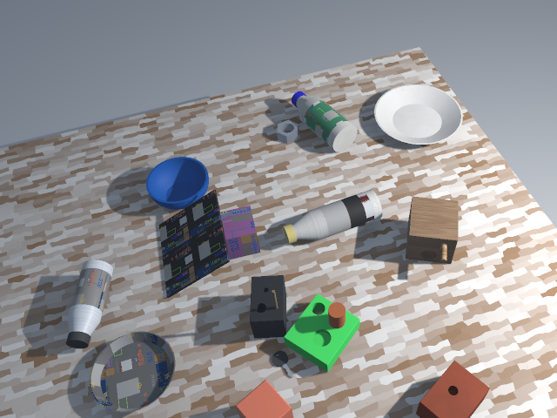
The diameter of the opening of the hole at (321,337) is 3 centimetres.
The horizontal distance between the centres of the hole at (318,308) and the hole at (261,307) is 8 centimetres.
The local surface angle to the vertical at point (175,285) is 61°.
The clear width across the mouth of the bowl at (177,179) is 10 centimetres.
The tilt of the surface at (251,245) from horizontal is 90°.
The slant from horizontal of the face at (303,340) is 0°.
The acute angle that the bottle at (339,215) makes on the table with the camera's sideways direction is 20°.
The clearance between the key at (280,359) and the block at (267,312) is 2 centimetres.
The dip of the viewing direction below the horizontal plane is 52°.
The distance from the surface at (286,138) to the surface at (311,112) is 7 centimetres.
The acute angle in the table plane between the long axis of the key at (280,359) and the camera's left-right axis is 60°.
